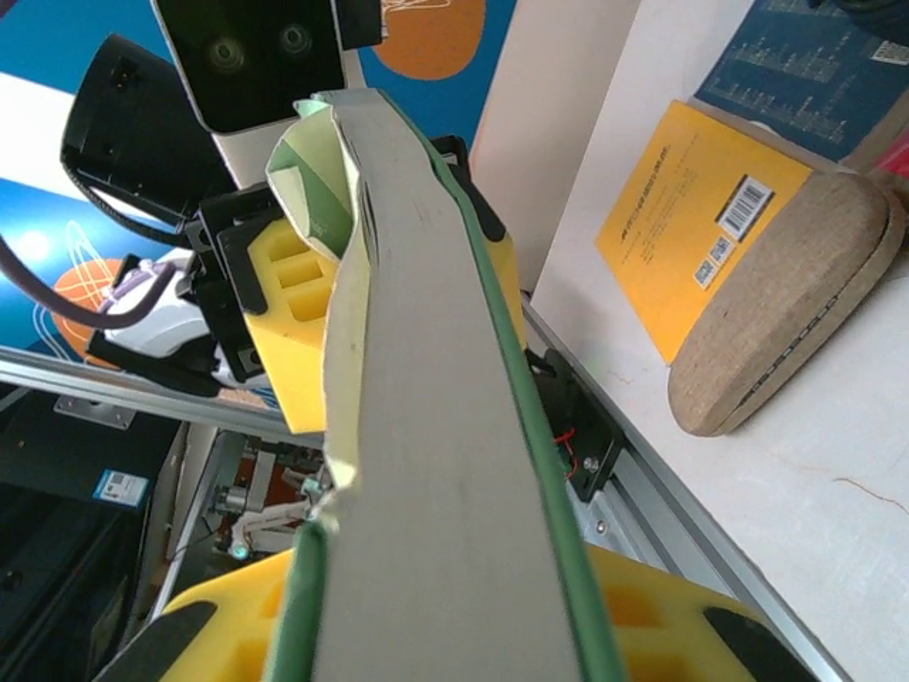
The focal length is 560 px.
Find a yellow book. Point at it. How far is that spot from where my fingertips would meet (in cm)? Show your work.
Where the fingertips would meet: at (459, 540), depth: about 9.4 cm
Yellow book: at (705, 188), depth: about 38.9 cm
Ahead = object depth - fingertip depth = 38.9 - 9.4 = 29.5 cm
Right of the fingertips: about 17.7 cm
Down from the fingertips: about -14.1 cm
Straight-line distance = sqrt(ahead^2 + right^2 + down^2) = sqrt(29.5^2 + 17.7^2 + (-14.1)^2) = 37.2 cm
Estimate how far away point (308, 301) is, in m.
0.132
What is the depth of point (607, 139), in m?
0.626
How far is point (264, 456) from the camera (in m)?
1.008
